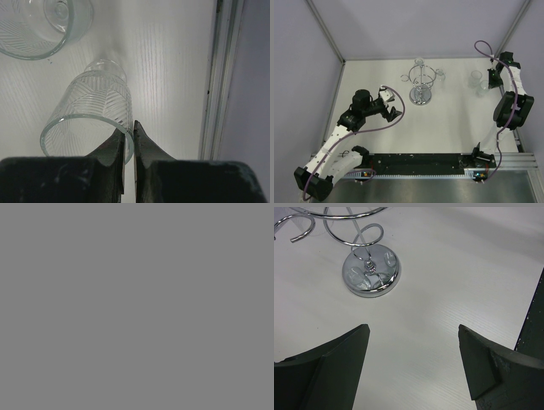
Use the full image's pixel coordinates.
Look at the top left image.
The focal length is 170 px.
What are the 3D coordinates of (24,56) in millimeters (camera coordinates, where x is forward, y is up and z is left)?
(113, 32, 77)

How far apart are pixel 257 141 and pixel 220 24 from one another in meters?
0.17

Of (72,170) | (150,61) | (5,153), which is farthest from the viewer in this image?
(5,153)

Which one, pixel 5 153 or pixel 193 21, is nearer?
pixel 193 21

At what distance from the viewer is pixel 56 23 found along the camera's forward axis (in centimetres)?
20.4

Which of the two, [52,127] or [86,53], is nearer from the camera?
[52,127]

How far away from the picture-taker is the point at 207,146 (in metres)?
0.31

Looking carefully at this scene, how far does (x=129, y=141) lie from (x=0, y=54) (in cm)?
21.9

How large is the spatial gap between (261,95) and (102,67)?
0.708 feet

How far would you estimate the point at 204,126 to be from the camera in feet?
0.95

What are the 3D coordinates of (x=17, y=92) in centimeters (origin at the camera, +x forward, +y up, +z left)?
(24.0, 1.5, 17.3)

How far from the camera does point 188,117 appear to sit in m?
0.28

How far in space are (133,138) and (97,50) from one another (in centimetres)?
15.0

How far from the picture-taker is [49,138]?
0.12 metres

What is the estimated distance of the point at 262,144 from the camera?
8.90 inches

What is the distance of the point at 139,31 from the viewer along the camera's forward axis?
21.4cm

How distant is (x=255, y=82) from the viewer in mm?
224
